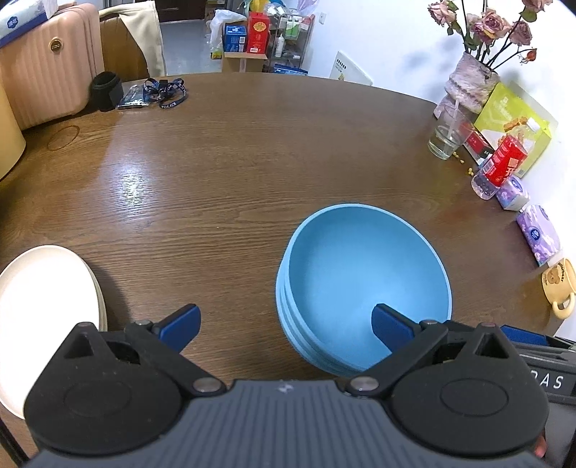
Camera distance of the brown wooden table located at (223, 173), in cm? Just the number.
Answer:
37
please estimate depth for the point at (103, 185)
Answer in cm. Just the number.
Answer:
32
In this image, is the point at (98, 286) over 10 cm away from the camera?
Answer:
Yes
Pick the farther one: the point at (433, 89) or the point at (329, 64).
Answer:
point at (329, 64)
The point at (254, 202): less than 80 cm from camera?
Answer:
Yes
Please report the distance between the lens and the point at (194, 79). Answer in cm. Just the number.
Answer:
51
